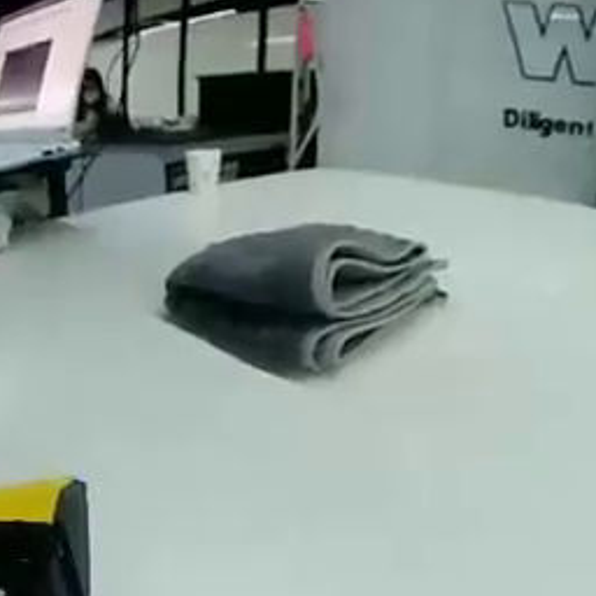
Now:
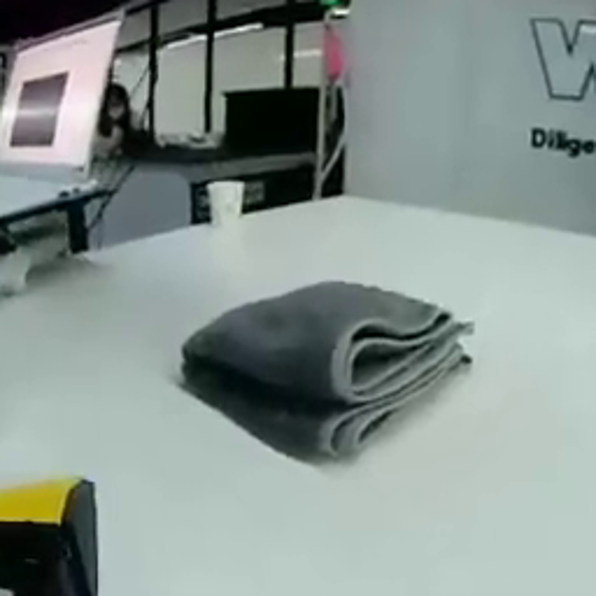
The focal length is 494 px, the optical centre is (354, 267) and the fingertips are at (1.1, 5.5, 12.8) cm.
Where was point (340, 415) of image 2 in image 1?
[321, 329]
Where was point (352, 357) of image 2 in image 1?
[331, 275]
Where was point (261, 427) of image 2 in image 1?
[244, 346]
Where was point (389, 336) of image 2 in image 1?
[367, 259]
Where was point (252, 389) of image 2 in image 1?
[235, 311]
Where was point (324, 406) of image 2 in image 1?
[306, 319]
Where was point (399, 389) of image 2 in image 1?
[377, 310]
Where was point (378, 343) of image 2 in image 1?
[355, 264]
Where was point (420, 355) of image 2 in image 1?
[396, 281]
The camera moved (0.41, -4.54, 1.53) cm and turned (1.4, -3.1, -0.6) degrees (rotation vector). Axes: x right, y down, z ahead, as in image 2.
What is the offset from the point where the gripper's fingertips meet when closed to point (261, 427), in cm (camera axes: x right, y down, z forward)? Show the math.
Same point in image 1: (244, 346)
Lens distortion: too large to triangulate
Depth ≈ 32.7 cm
Right of the camera ≈ -6.5 cm
Down from the camera ≈ 11.1 cm
From the fingertips = (right, down, depth) - fingertips = (-6.5, 11.1, 32.7) - (1.1, 5.5, 12.8) = (-7.6, 5.6, 19.9) cm
Would the fingertips close on that exact spot? no
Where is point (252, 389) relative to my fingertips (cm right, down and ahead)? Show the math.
Same point in image 1: (235, 311)
Lens distortion: small
With the camera's turn undone = (235, 311) rotated by (-1.4, 3.1, 0.6) degrees = (262, 322)
Parallax in y = 322 - 389 = -67 px
Pixels from centre = 322 - 267 = 55 px
Depth = (focal length · move down - pixels from centre · move ahead) / parallax = (494 · (-4.54) - 55 · 1.53) / (-67) = (-2242.76 - 84.15) / (-67) = -2326.91 / (-67) = 34.7 cm
Right of the camera ≈ -7.4 cm
Down from the camera ≈ 8.9 cm
From the fingertips = (right, down, depth) - fingertips = (-7.4, 8.9, 34.7) - (1.1, 5.5, 12.8) = (-8.5, 3.4, 21.9) cm
Would the fingertips close on that exact spot? no
